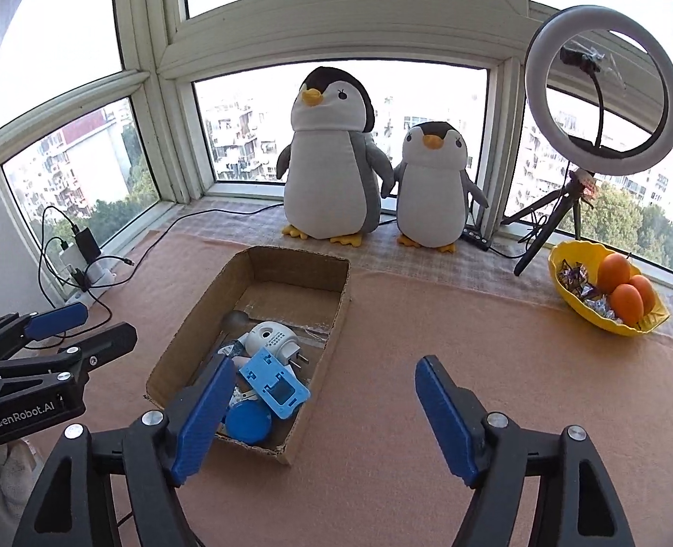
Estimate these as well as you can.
Input: From the camera, how far is the spot at pixel 432,80?
Output: 41.8 cm
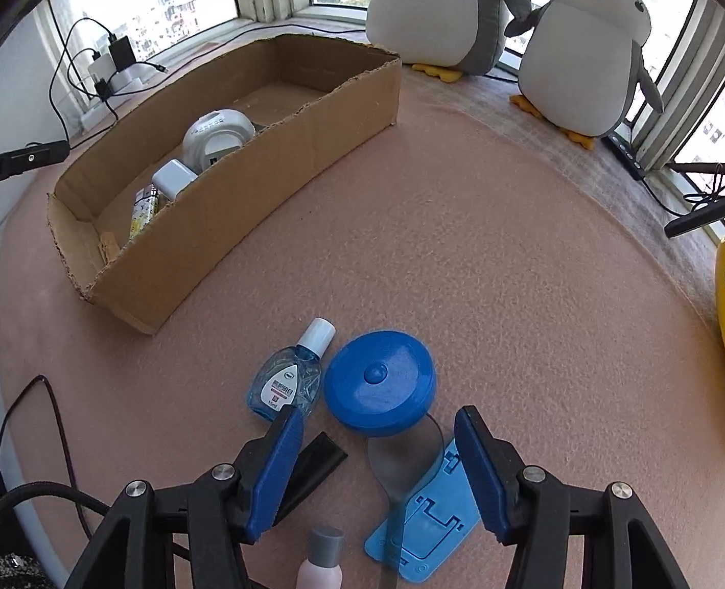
Input: From the camera, how far is the spot at pixel 306,138?
Output: 17.0 cm
